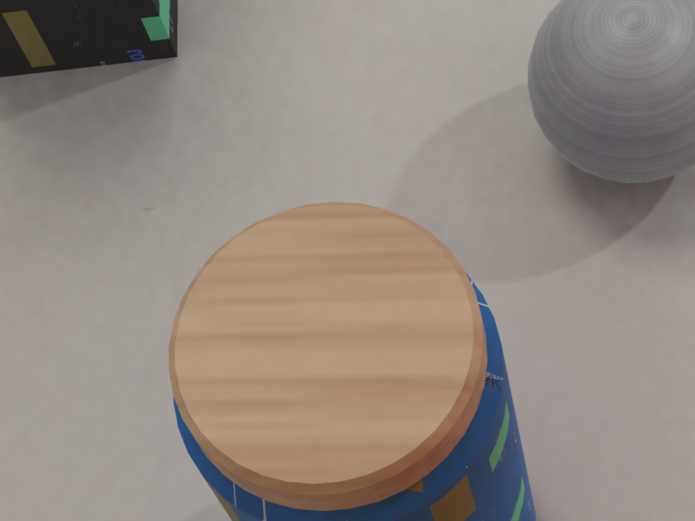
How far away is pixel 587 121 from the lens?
56.9cm

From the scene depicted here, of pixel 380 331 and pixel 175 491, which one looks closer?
pixel 380 331

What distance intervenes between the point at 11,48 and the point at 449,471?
285 millimetres

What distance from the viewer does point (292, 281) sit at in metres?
0.444

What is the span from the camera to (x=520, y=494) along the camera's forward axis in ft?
1.658

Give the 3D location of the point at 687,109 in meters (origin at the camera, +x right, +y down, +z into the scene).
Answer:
(0.101, -0.045, 0.564)

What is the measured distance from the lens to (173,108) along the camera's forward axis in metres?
0.654

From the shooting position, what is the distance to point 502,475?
471mm

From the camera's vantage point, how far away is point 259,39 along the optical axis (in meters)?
0.661

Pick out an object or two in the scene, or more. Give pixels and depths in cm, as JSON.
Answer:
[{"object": "ball", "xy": [617, 86], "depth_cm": 56.1}]

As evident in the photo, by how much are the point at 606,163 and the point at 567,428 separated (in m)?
0.082

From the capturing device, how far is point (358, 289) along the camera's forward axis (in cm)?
44.0

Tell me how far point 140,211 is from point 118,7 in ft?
0.226

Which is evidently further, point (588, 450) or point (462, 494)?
point (588, 450)

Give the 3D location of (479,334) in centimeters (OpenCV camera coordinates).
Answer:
(3.0, 1.7, 43.2)

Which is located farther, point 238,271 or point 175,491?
point 175,491

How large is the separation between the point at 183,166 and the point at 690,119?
0.176 m

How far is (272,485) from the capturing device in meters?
0.424
